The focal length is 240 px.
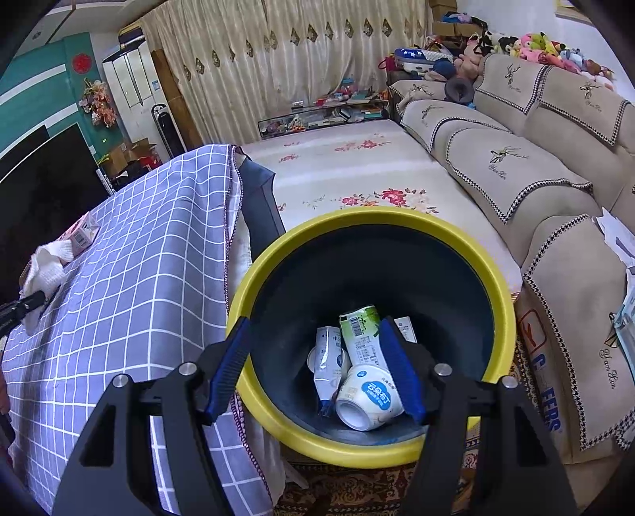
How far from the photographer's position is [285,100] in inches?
86.80

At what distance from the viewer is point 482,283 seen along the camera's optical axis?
0.577ft

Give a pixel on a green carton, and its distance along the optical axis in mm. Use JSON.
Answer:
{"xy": [358, 333], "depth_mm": 298}

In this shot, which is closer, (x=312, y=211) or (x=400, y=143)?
(x=312, y=211)

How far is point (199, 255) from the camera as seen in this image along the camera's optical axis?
0.233m

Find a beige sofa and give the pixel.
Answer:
(516, 167)

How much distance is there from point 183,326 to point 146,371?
50 mm

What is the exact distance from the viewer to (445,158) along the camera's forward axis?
1056mm

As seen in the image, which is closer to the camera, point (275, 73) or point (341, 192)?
point (341, 192)

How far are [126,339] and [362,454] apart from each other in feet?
0.584

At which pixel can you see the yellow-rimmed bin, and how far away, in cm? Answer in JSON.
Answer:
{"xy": [274, 258], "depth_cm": 23.2}

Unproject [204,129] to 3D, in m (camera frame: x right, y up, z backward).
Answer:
(-1.266, 1.492, -2.293)

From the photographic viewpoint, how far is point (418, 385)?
6.8 centimetres

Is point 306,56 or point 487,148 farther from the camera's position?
point 306,56

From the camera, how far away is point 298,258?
0.823 ft

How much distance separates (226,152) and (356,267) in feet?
0.871

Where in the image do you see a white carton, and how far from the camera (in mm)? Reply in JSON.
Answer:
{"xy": [327, 357], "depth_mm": 294}

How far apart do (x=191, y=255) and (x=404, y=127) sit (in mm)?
1918

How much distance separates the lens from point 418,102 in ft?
4.439

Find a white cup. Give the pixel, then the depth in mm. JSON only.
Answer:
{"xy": [369, 391], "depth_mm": 244}

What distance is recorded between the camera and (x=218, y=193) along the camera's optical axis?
30.1 cm

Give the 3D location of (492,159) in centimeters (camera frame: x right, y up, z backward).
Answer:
(69.7, 39.9, -71.2)
